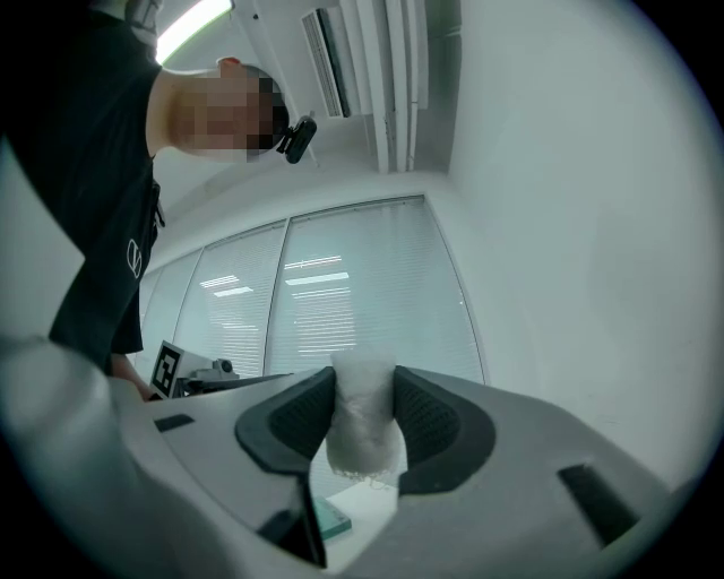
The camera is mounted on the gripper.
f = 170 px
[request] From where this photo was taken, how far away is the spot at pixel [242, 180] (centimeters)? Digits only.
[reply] 227.2
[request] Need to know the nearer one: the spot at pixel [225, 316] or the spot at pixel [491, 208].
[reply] spot at pixel [491, 208]
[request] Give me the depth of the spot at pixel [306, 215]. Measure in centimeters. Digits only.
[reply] 139.0
